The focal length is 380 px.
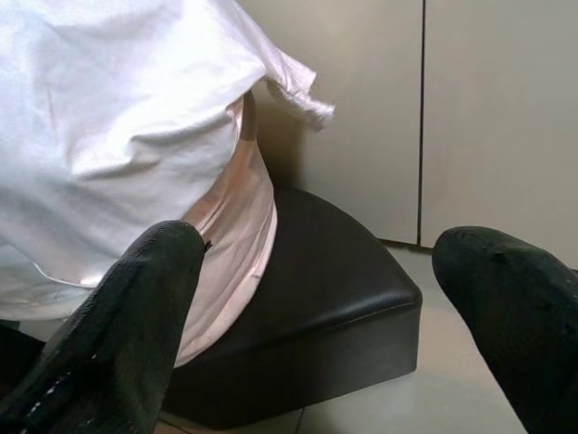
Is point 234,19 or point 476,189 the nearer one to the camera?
point 234,19

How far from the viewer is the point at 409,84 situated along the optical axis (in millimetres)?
466

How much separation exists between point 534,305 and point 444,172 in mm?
526

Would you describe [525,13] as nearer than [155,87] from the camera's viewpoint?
No

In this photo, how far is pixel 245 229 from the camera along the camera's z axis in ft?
1.24

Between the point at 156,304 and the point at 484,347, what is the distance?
0.235ft

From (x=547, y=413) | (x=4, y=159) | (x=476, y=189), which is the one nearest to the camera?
(x=547, y=413)

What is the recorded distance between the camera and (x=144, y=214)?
24.8 centimetres

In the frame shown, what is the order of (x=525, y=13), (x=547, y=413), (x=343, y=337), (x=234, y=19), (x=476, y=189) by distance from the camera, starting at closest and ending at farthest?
(x=547, y=413)
(x=234, y=19)
(x=525, y=13)
(x=343, y=337)
(x=476, y=189)

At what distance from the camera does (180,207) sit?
26.1cm

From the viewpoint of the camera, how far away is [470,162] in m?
0.52

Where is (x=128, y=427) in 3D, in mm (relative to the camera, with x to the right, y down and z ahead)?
(-27, 36, 64)

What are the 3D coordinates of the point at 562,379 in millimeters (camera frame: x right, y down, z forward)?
(46, 27, 63)

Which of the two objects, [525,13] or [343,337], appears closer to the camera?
[525,13]

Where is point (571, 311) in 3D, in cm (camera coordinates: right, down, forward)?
(4.6, 1.5, 6.1)

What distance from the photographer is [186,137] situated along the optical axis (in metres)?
0.23

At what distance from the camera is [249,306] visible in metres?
0.46

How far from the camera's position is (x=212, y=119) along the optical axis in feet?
0.78

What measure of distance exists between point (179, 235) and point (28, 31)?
0.572 ft

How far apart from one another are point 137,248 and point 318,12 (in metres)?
0.44

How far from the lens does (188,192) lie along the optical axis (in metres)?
0.26

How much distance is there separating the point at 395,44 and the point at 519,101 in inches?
6.10

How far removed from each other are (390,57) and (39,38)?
1.222 ft
